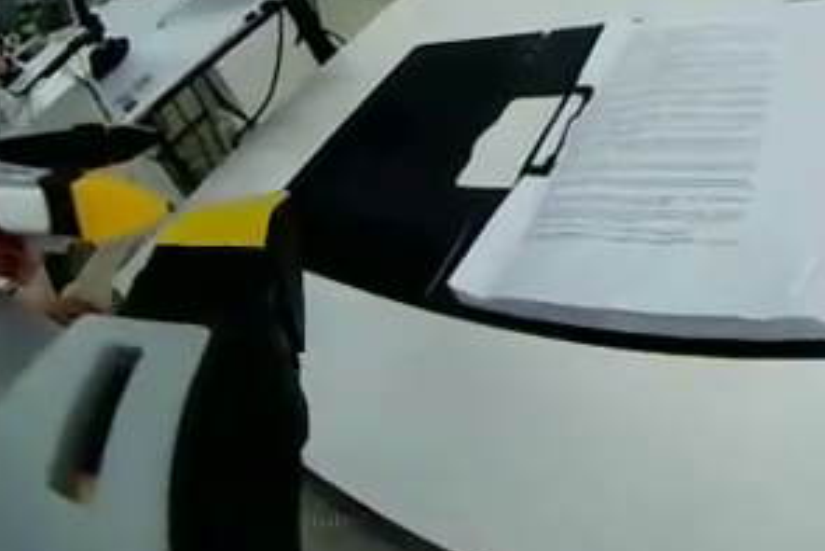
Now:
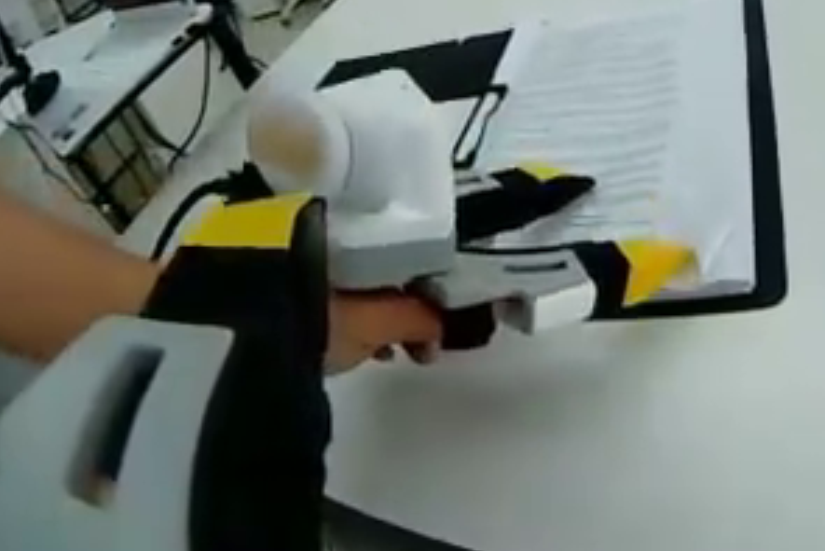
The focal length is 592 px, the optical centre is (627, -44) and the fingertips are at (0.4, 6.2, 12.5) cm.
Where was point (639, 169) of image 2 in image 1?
[727, 186]
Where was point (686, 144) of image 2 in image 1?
[778, 162]
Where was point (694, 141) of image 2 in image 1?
[787, 160]
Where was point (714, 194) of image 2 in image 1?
[804, 220]
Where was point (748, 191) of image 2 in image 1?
out of view
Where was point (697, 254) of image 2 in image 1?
[782, 288]
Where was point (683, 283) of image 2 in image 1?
[765, 319]
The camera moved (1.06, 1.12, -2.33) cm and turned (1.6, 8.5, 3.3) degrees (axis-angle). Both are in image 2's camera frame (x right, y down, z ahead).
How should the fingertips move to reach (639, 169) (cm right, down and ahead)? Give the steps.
Match in image 1: (727, 186)
Lens distortion: too large to triangulate
Depth by eye ≈ 33.9 cm
Right of the camera ≈ 0.7 cm
Down from the camera ≈ 12.8 cm
Offset = (right, down, depth) - fingertips = (0.7, 12.8, 33.9) - (0.4, 6.2, 12.5) = (0.3, 6.6, 21.4) cm
Would the fingertips close on that exact spot? no
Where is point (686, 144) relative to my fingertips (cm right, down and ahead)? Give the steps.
Match in image 1: (778, 162)
Lens distortion: too large to triangulate
Depth by eye ≈ 34.7 cm
Right of the camera ≈ 3.6 cm
Down from the camera ≈ 11.4 cm
Offset = (right, down, depth) - fingertips = (3.6, 11.4, 34.7) - (0.4, 6.2, 12.5) = (3.2, 5.2, 22.2) cm
Would the fingertips close on that exact spot? no
